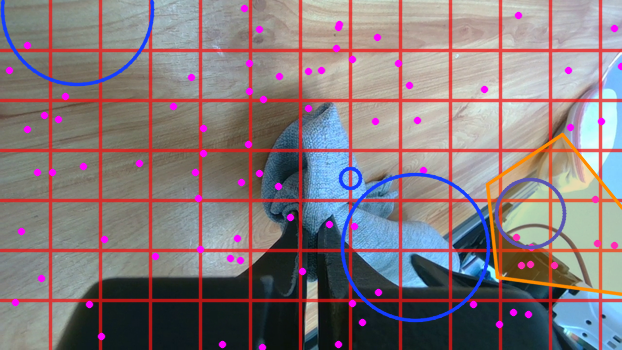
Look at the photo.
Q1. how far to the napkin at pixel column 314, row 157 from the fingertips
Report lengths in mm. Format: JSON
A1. {"estimate_mm": 37}

